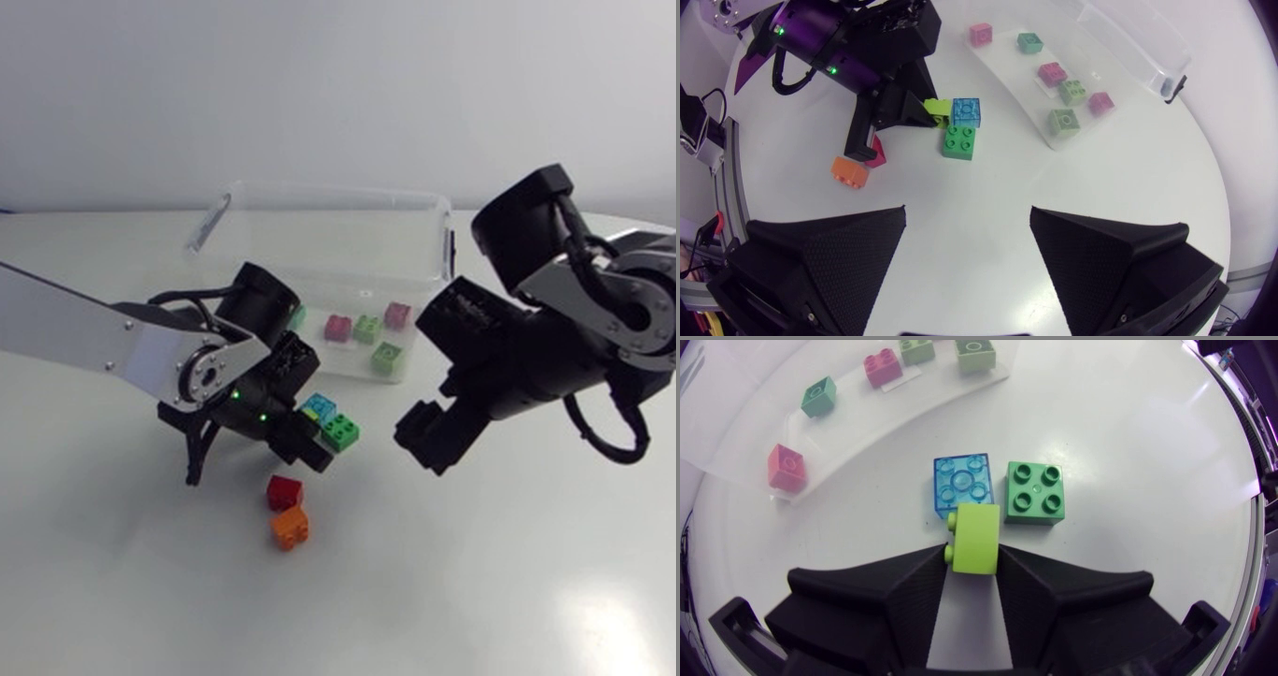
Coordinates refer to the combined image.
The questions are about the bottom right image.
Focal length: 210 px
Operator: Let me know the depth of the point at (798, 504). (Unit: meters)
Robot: 0.137
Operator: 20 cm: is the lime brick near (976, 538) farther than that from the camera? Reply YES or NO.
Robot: NO
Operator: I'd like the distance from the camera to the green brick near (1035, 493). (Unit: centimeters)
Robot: 10.9
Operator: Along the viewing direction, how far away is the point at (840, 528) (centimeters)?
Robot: 12.8
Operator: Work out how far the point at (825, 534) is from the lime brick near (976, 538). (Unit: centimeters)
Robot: 11.3
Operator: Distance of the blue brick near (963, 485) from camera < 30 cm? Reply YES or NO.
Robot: YES
